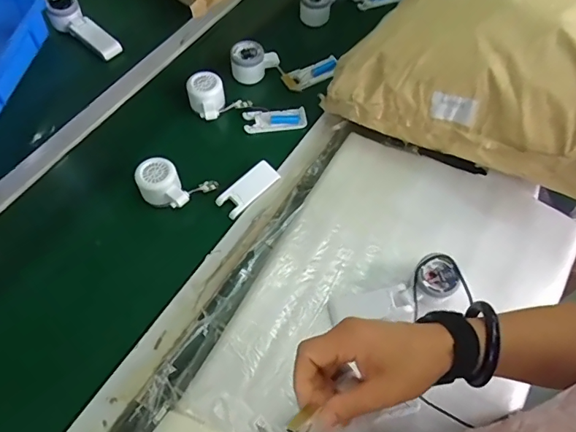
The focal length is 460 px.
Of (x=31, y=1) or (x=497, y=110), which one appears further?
(x=31, y=1)

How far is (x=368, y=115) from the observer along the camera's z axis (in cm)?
70.3

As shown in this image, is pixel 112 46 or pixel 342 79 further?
pixel 112 46

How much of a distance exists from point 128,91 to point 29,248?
311 mm

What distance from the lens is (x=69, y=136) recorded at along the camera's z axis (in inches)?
30.91

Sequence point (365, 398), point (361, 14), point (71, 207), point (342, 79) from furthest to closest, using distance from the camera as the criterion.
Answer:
point (361, 14) → point (71, 207) → point (342, 79) → point (365, 398)

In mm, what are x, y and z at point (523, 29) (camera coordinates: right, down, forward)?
(283, -224, 544)

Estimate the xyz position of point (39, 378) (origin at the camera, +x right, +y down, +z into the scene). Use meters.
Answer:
(-0.401, 0.263, 0.754)

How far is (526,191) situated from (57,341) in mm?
797

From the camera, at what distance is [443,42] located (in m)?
0.605

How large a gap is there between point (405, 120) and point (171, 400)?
492 mm

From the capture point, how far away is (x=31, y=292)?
2.533 ft

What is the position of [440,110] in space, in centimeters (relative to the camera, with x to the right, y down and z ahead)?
(21.6, -14.9, 64.3)

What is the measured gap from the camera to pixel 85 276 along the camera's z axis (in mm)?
805

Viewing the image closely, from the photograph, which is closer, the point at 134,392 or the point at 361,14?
the point at 134,392

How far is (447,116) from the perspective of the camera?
25.38 inches

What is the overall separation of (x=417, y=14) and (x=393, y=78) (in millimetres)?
94

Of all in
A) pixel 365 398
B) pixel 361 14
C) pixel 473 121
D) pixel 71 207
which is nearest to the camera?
pixel 365 398

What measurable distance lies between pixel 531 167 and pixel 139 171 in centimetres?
55.1

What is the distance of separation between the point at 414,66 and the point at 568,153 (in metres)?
0.228

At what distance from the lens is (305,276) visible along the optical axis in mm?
636

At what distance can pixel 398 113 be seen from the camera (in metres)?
0.669

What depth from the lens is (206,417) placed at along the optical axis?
0.542 m
